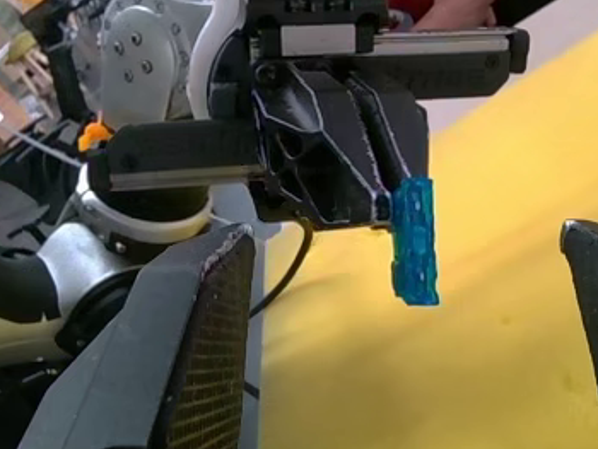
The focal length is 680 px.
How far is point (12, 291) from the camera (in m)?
0.305
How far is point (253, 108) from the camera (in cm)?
16.5
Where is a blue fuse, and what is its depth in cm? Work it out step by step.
Pixel: (412, 200)
Edge pixels: (410, 178), (416, 304)
Apparent size = √((416 - 410)² + (304 - 178)²) = 126 px
Actual size ≈ 1.8 cm
Depth = focal length × actual size / apparent size = 680 × 1.8 / 126 = 9.7 cm
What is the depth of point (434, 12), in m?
1.027
